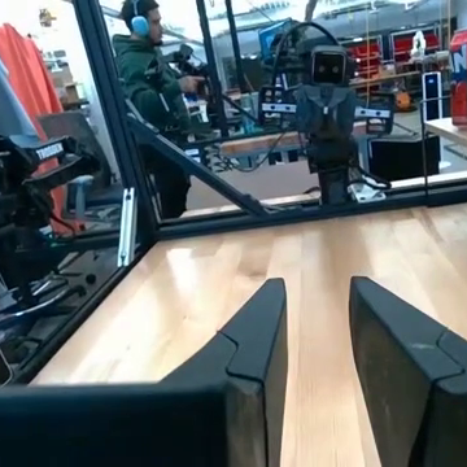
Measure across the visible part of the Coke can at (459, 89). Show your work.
Physical size ≈ 11.1 cm
Edges: (458, 125), (461, 30)
Size in pixels = √((461 - 458)² + (125 - 30)²) = 95 px
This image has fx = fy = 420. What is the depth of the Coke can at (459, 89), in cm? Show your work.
Distance from the camera = focal length × physical size / size in pixels = 420 × 11.1 / 95 = 49.1 cm
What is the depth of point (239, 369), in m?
0.063
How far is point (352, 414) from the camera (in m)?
0.321
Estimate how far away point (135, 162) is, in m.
0.754
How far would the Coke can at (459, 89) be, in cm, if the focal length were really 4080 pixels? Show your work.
Distance from the camera = focal length × physical size / size in pixels = 4080 × 11.1 / 95 = 476.7 cm
